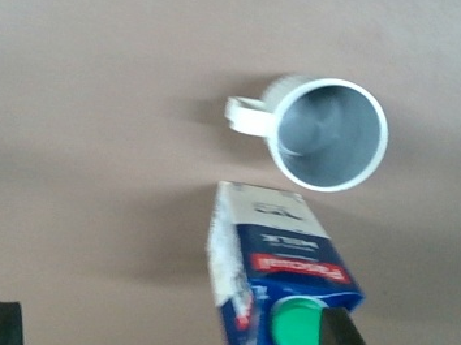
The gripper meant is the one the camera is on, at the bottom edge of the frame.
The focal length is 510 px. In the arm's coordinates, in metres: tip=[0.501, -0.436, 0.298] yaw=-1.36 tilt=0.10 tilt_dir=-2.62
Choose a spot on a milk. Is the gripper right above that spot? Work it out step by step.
Milk: pixel (283, 306)
Where the gripper would land: (182, 153)
Error right in the picture ~ 0.057 m
Error up in the picture ~ -0.052 m
Picture right, in the arm's axes = (cos(yaw), sin(yaw)) = (cos(-1.36), sin(-1.36)) = (0.209, -0.978)
Picture up, in the arm's axes = (-sin(yaw), cos(yaw)) = (0.978, 0.209)
Move = error right * picture right + error up * picture up = 0.057 * (0.209, -0.978) + (-0.052) * (0.978, 0.209) = (-0.039, -0.067) m
Goal = tip + move = (0.501, -0.436) + (-0.039, -0.067) = (0.462, -0.503) m
Distance to move = sqrt((-0.039)**2 + (-0.067)**2) = 0.078 m
Lined up (within 0.02 m)? 0.078 >= 0.02, so no
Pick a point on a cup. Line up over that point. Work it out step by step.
Cup: pixel (330, 133)
Where the gripper would land: (182, 153)
Error right in the picture ~ 0.132 m
Error up in the picture ~ 0.017 m
Picture right, in the arm's axes = (cos(yaw), sin(yaw)) = (cos(-1.36), sin(-1.36)) = (0.209, -0.978)
Picture up, in the arm's axes = (-sin(yaw), cos(yaw)) = (0.978, 0.209)
Move = error right * picture right + error up * picture up = 0.132 * (0.209, -0.978) + 0.017 * (0.978, 0.209) = (0.044, -0.126) m
Goal = tip + move = (0.501, -0.436) + (0.044, -0.126) = (0.545, -0.562) m
Distance to move = sqrt(0.044**2 + (-0.126)**2) = 0.133 m
Already lined up (within 0.02 m)? 0.133 >= 0.02, so no
